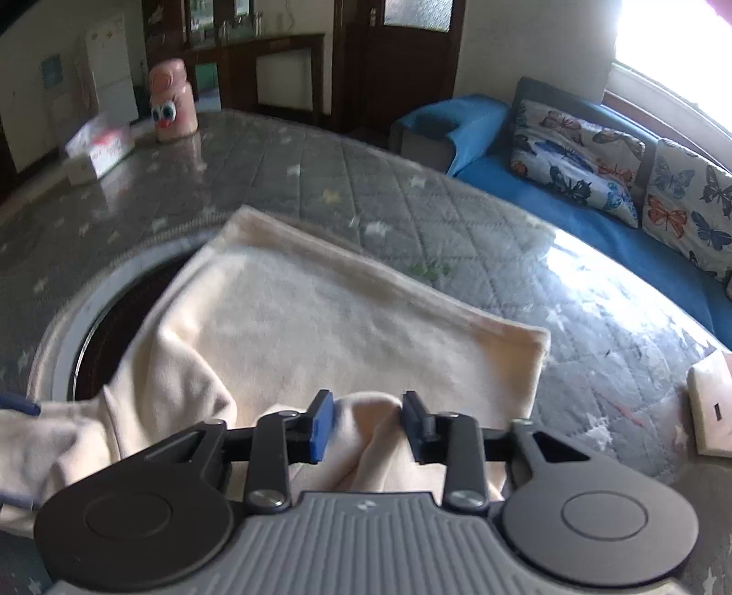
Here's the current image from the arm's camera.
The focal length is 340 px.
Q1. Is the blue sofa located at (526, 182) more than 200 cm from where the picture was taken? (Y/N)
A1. N

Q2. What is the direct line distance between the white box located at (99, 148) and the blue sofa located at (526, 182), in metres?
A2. 1.33 m

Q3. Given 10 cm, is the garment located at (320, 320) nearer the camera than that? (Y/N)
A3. N

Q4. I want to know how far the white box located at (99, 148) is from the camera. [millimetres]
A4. 387 mm

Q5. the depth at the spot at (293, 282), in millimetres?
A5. 276 mm

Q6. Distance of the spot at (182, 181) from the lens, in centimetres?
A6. 40 cm

